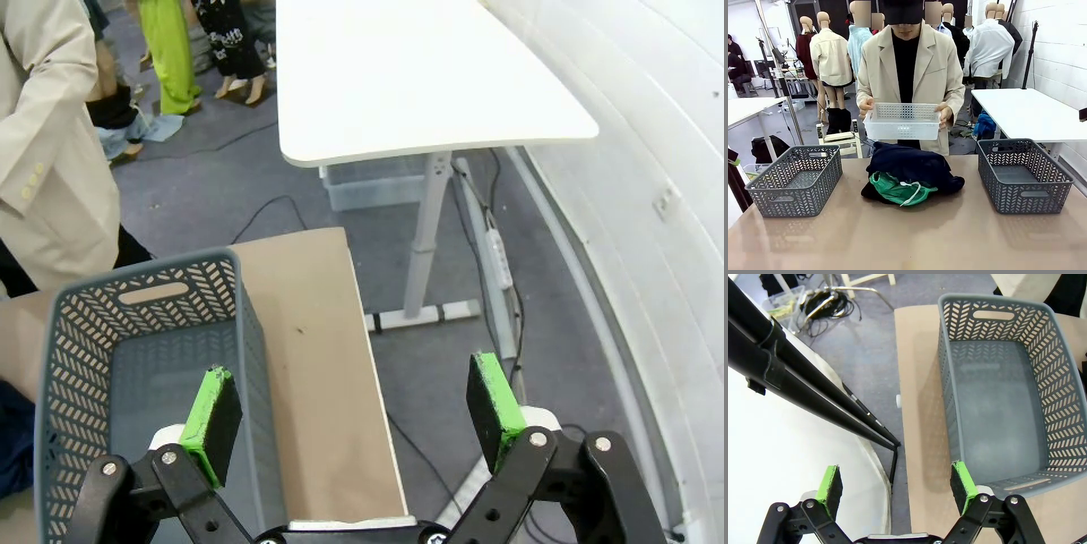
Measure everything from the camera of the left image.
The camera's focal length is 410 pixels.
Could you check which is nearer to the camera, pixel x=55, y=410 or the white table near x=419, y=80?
pixel x=55, y=410

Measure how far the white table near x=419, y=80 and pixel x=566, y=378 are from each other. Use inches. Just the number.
43.2

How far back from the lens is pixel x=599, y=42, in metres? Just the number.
1.066

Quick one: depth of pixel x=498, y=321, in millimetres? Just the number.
1410

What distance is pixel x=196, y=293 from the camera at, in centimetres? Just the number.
40.7

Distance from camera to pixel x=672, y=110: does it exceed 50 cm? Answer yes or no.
yes

